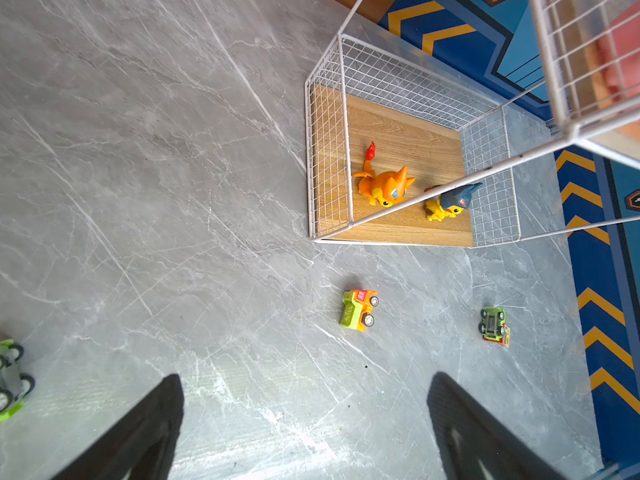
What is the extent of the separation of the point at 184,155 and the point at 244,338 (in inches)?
7.22

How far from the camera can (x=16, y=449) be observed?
0.604 feet

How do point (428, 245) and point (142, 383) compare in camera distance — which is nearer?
point (142, 383)

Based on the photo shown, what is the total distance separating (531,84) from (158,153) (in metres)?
0.767

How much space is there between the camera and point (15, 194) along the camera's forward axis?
20.0cm

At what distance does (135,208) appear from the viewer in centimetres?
23.9

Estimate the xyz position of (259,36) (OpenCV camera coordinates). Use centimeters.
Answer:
(-7.6, -23.7, 32.8)

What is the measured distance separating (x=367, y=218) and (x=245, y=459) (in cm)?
24.1

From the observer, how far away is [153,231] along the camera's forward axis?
0.244 metres

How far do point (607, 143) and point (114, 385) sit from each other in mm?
350

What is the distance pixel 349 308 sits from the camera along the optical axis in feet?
1.042

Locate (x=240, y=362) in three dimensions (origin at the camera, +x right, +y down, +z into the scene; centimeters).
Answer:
(-8.0, 11.4, 26.5)

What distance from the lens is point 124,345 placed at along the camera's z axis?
0.222 meters

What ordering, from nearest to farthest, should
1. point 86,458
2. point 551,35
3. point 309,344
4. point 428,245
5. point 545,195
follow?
point 86,458, point 551,35, point 309,344, point 428,245, point 545,195

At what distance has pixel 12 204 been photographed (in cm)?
19.9

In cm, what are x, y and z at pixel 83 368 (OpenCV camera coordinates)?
(-18.9, 9.6, 20.7)

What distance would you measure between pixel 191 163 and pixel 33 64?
14.2 cm

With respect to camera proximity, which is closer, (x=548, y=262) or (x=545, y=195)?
(x=548, y=262)

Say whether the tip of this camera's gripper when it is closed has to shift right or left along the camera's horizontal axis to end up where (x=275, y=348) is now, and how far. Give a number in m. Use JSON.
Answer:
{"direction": "left", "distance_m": 0.043}

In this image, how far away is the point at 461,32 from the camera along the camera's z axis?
1.611 ft

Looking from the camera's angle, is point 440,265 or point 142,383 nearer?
point 142,383

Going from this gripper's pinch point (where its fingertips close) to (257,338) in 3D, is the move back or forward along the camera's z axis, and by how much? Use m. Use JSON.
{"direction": "forward", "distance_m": 0.182}

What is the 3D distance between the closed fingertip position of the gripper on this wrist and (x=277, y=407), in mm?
218

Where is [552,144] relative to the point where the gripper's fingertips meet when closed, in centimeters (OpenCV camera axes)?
(10.7, -8.9, 2.7)

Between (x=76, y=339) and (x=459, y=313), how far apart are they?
0.471m

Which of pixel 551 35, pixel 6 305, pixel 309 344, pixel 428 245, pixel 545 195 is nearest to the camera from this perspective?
pixel 551 35

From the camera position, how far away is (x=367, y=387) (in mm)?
332
